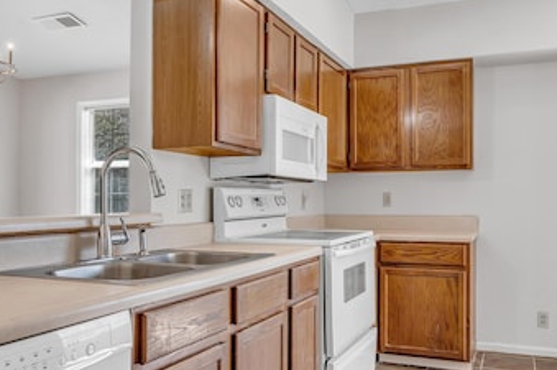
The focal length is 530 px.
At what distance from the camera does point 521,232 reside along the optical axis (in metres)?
3.77

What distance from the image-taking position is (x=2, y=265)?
68.1 inches

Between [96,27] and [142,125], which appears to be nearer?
[142,125]

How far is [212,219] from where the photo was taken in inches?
112

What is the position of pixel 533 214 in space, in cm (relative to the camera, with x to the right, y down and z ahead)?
(185, 21, 374)

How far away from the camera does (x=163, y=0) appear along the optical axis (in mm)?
2427

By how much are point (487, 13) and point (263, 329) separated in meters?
2.79

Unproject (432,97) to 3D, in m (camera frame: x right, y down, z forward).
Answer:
(1.12, -0.63, 3.77)

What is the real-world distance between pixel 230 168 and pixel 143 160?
0.69 meters

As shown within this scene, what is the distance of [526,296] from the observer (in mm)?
3755

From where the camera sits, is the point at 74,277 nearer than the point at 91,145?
Yes

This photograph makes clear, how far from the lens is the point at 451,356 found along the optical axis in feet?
11.1

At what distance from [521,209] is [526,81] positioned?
93 centimetres

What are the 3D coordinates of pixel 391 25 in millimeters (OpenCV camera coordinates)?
(851, -1190, 3887)

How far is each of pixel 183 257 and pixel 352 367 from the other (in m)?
1.19

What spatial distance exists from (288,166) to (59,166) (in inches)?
142

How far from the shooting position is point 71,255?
78.2 inches

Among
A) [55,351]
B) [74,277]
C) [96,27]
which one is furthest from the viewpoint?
[96,27]

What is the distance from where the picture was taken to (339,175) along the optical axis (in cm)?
430

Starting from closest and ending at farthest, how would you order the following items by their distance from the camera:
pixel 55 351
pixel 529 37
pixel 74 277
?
pixel 55 351 < pixel 74 277 < pixel 529 37

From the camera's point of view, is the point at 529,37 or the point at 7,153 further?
the point at 7,153

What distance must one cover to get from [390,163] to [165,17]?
2070 millimetres

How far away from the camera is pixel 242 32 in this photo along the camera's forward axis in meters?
2.53
